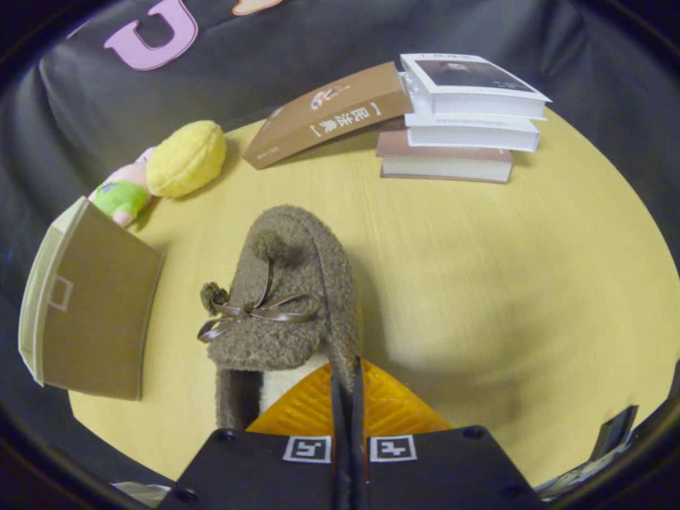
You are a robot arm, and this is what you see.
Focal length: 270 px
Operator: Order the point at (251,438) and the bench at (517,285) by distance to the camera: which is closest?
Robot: The point at (251,438), it seems.
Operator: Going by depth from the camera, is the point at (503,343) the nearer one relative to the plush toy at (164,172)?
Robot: yes
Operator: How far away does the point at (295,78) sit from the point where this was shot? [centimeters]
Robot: Its depth is about 53.5 cm.
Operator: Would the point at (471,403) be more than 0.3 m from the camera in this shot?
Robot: no
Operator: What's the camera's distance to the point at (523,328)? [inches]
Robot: Its depth is about 7.7 in.
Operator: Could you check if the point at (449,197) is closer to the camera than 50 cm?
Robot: yes
